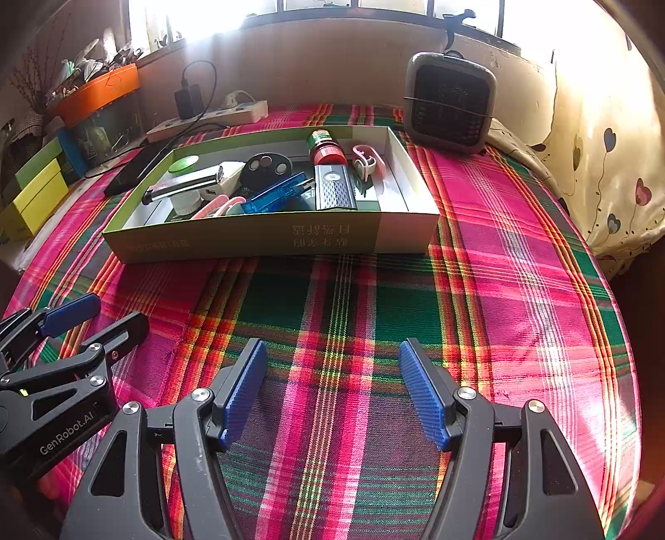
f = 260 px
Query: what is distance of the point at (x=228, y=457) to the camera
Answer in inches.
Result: Maybe 3.5 inches.
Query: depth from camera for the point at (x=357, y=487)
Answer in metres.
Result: Roughly 0.083 metres from the viewpoint.
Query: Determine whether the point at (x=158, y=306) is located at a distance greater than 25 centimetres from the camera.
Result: No
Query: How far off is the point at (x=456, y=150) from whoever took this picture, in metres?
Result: Depth: 0.278 metres.
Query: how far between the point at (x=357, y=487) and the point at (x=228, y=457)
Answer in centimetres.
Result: Around 6.0 centimetres.
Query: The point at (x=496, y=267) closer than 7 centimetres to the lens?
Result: No
